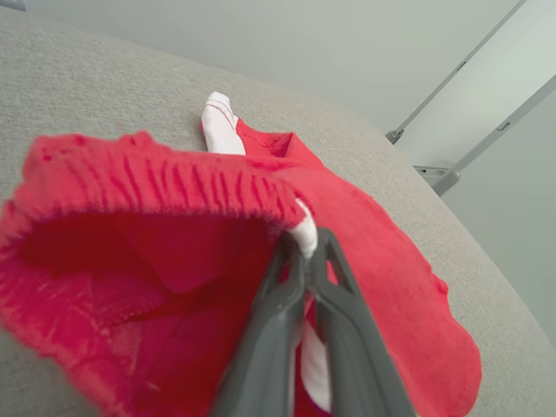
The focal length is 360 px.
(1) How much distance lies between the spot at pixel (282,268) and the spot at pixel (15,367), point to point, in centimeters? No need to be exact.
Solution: 9 centimeters
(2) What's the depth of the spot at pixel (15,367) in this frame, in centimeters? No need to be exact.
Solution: 12 centimeters
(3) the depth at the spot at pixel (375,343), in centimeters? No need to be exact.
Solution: 7 centimeters
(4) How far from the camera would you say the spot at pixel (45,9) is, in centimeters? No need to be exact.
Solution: 51 centimeters
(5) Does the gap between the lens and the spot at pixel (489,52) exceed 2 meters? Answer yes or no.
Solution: No
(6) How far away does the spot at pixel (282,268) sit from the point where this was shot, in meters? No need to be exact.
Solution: 0.09 meters
